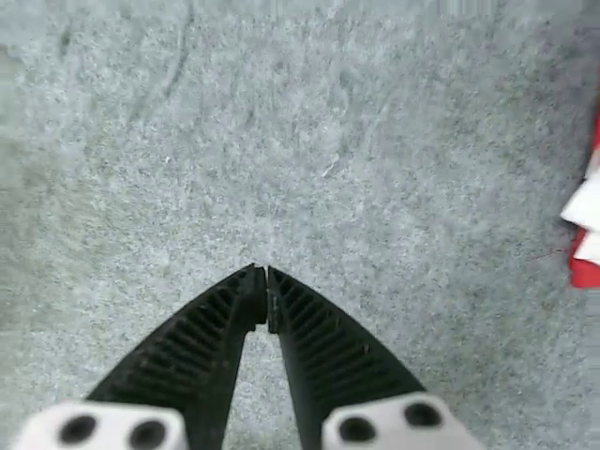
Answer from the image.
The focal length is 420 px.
[request] depth check: the point at column 58, row 116 vs the point at column 47, row 275, which is farther
[reply] The point at column 47, row 275.
[request] checking depth order, the point at column 442, row 377 or the point at column 211, row 398 nearer the camera?
[reply] The point at column 211, row 398.
[request] Checking: how far is the point at column 443, row 337 from my camera right now?
[reply] 24.4cm.
